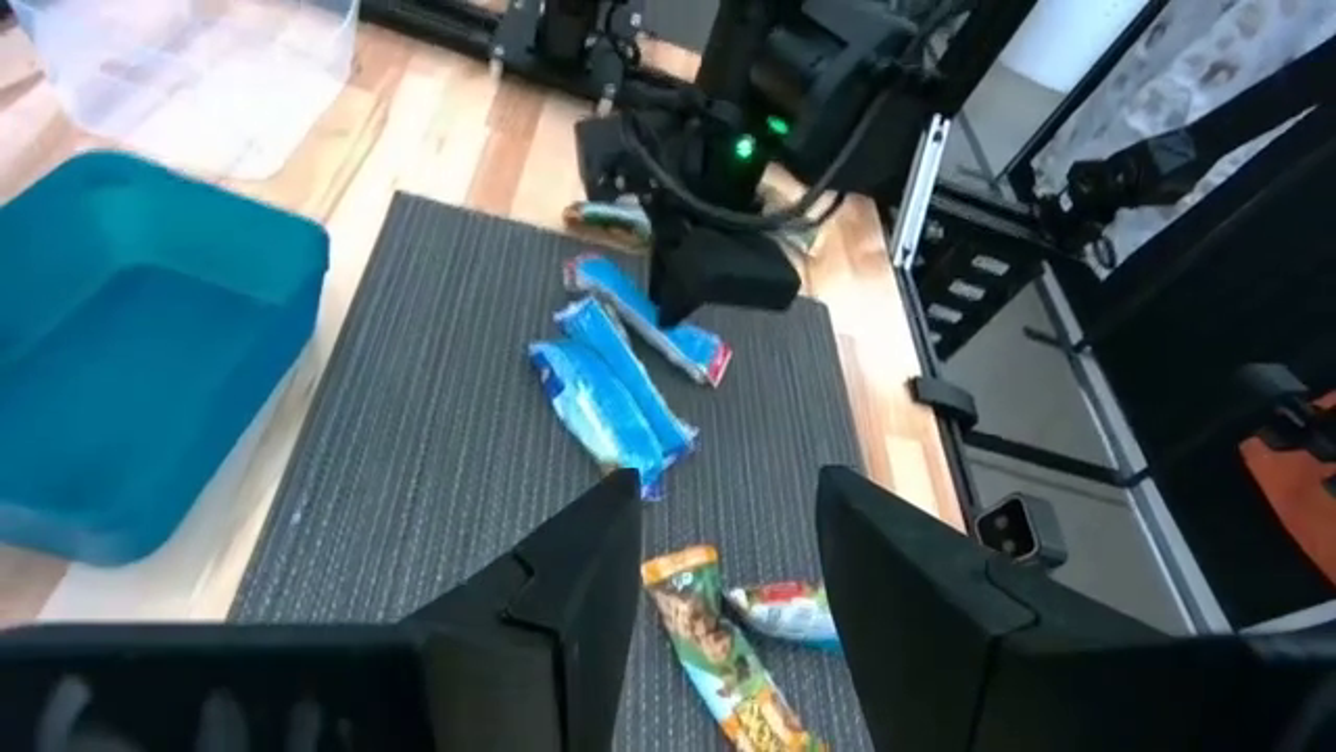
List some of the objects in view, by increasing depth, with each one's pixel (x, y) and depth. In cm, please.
- green snack bar: [742, 696], 34.0 cm
- blue snack bar: [790, 611], 36.4 cm
- teal plastic bin: [149, 312], 36.9 cm
- gray ribbed mat: [431, 445], 38.1 cm
- blue snack bar: [581, 389], 41.5 cm
- blue snack bar: [585, 322], 44.7 cm
- clear plastic bin: [230, 88], 49.1 cm

